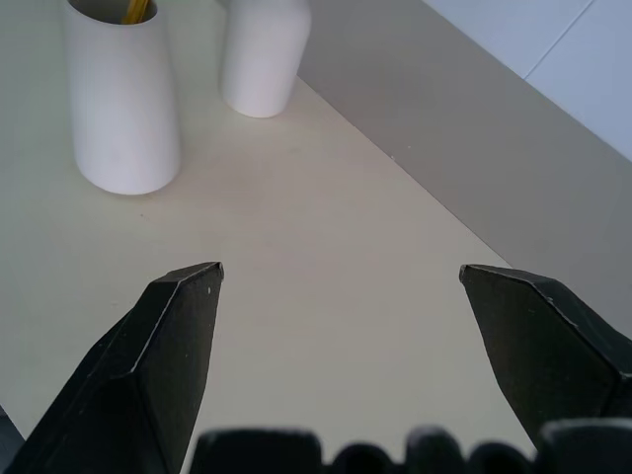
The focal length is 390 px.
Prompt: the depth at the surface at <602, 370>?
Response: roughly 0.060 m

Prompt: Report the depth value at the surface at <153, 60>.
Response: roughly 0.240 m

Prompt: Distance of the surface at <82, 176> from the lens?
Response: roughly 0.317 m

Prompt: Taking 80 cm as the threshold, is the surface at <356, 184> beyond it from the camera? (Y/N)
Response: N

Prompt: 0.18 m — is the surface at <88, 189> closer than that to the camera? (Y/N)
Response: N

